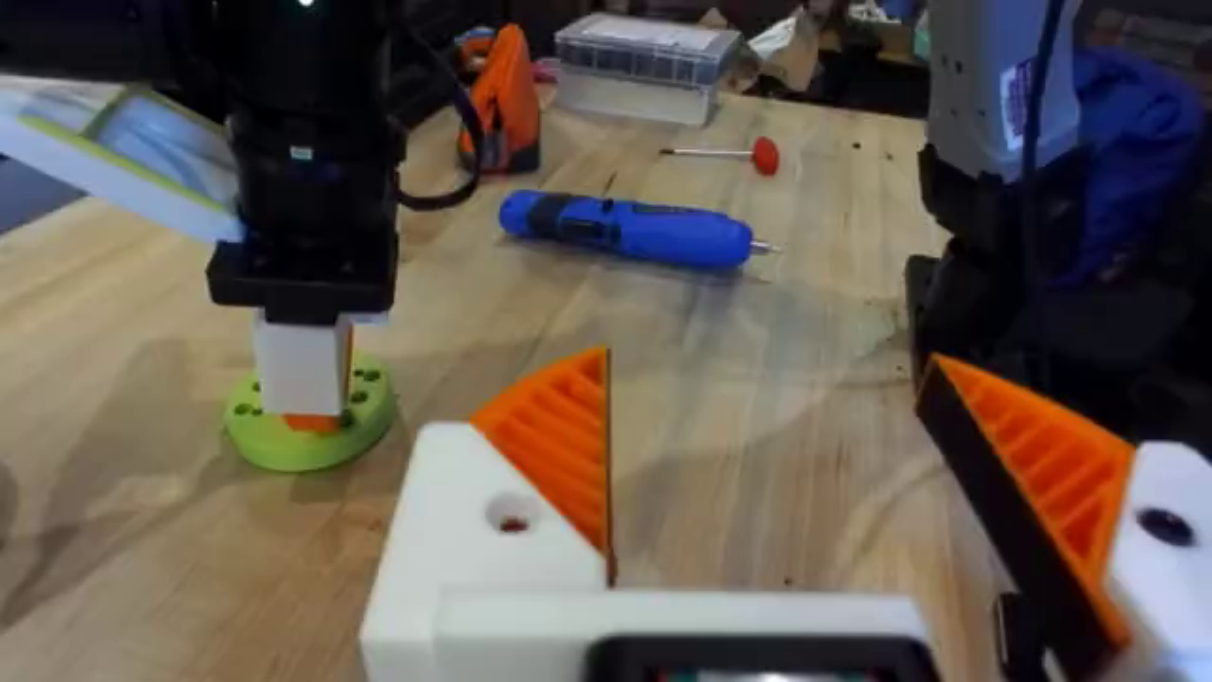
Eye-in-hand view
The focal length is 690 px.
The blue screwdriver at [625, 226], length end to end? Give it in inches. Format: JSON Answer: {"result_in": 8.2}
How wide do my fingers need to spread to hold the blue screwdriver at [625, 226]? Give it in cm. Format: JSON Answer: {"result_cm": 4.5}
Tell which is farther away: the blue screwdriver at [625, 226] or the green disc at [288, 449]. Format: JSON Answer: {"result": "blue screwdriver"}
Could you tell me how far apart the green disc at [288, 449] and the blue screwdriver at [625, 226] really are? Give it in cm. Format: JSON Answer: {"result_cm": 29.6}
